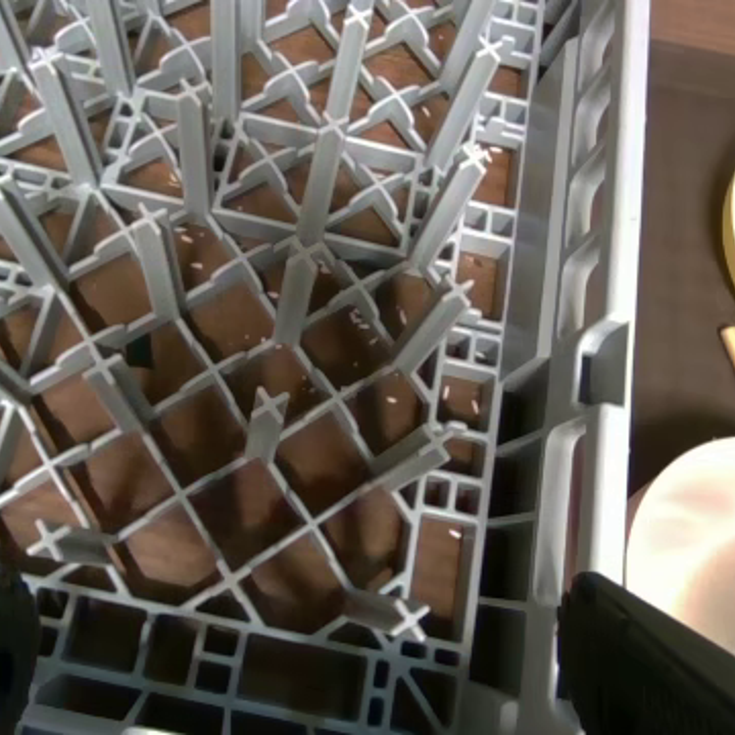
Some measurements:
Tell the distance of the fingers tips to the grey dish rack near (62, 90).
22.7 cm away.
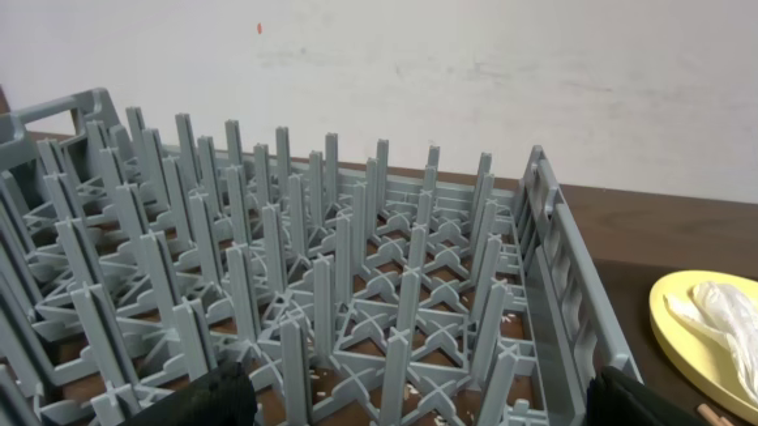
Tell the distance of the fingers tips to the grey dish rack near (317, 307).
18.5 cm away.
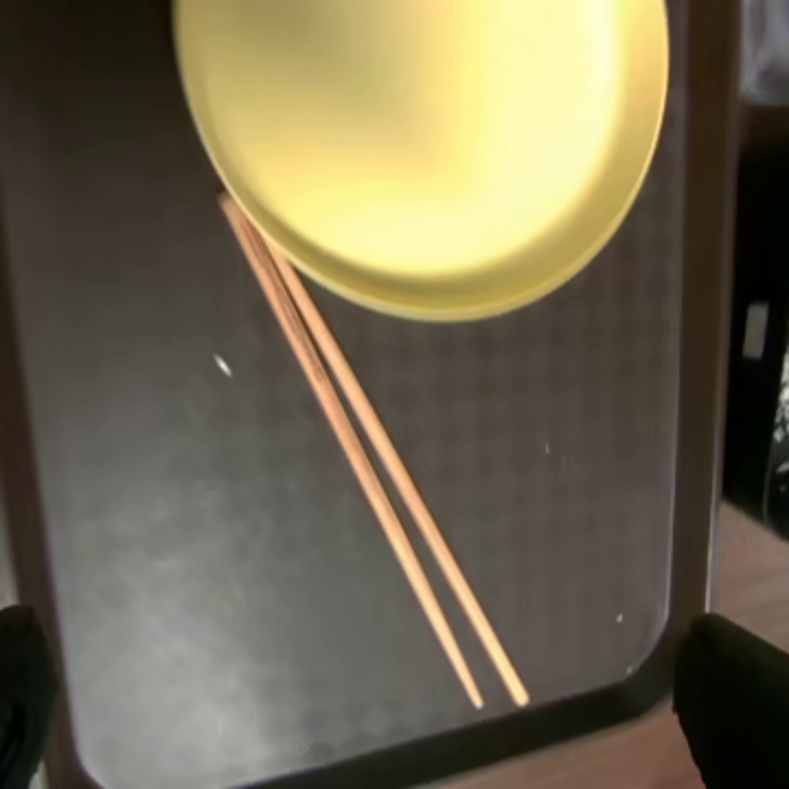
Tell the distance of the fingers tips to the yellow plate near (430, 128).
21.9 cm away.
